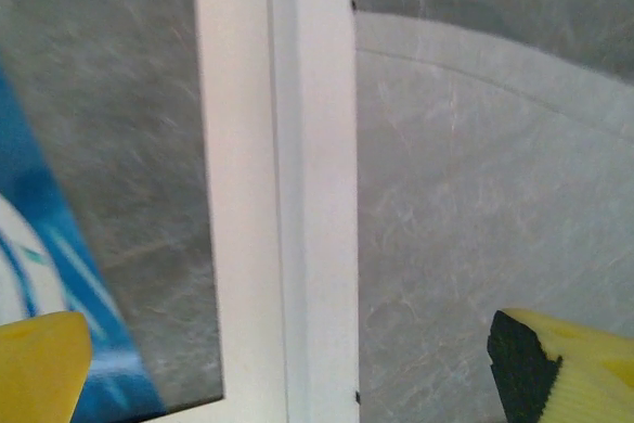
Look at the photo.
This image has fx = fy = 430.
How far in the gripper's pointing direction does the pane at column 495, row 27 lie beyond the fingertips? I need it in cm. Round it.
12
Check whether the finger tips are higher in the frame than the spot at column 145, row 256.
no
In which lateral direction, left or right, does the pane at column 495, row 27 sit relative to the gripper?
right
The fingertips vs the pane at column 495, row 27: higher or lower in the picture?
lower
